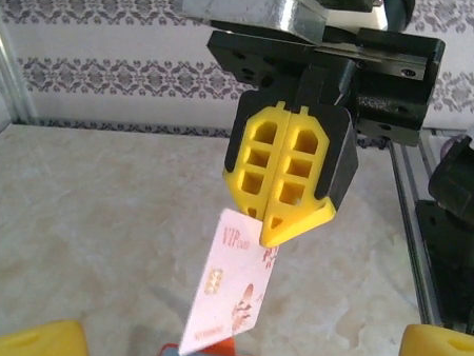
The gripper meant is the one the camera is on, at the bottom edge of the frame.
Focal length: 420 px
Operator: How far should you strafe to line up with the card at pixel [238, 268]? Tell me briefly.
Robot: 2 millimetres left, roughly.
Operator: How far in front of the end effector tip, along its axis, is the card at pixel [238, 268]? Tell me briefly.
Robot: About 73 millimetres, forward only.
